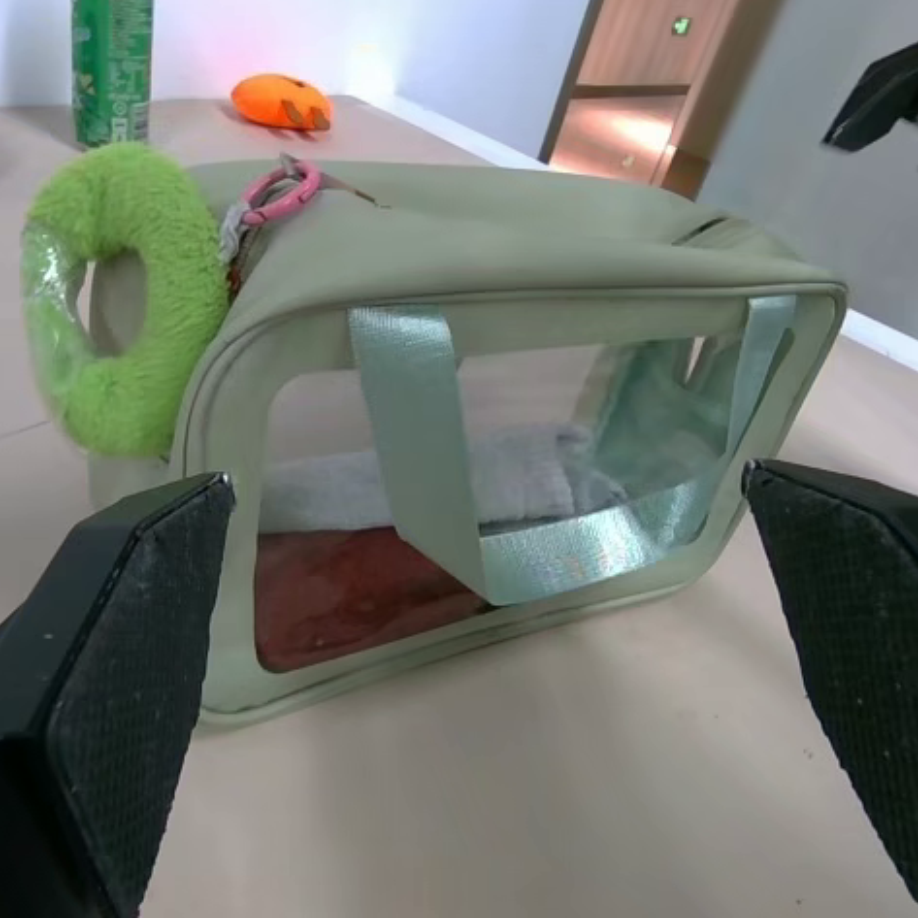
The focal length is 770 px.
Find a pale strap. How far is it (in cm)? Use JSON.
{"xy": [404, 344], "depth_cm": 17.9}
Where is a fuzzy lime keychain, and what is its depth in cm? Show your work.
Position in the image: (123, 198)
Endpoints: (104, 148), (148, 457)
Apparent size = √((148 - 104)² + (457 - 148)²) = 312 px
Physical size ≈ 7.1 cm
Distance = focal length · physical size / apparent size = 770 · 7.1 / 312 = 17.5 cm
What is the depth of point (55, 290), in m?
0.176
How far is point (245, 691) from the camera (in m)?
0.232
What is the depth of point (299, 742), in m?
0.234
